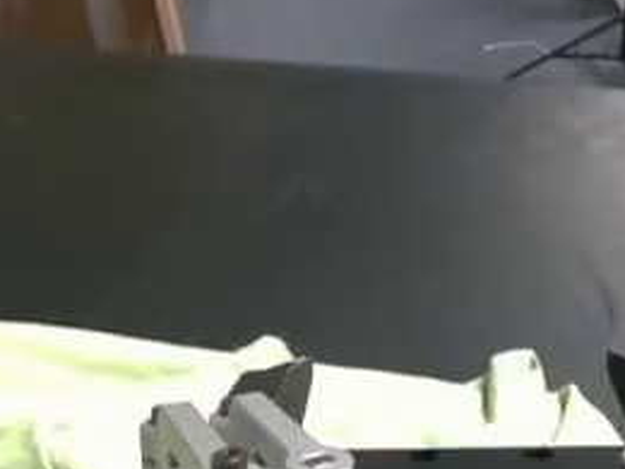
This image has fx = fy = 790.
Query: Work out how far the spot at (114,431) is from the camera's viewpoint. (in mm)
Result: 297 mm
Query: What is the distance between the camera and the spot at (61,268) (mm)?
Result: 432 mm
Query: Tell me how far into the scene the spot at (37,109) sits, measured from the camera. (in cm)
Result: 58.9 cm
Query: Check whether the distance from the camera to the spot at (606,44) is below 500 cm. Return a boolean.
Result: True
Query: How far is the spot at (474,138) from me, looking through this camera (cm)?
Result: 50.7 cm
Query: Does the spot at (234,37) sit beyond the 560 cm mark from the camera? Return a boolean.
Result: False
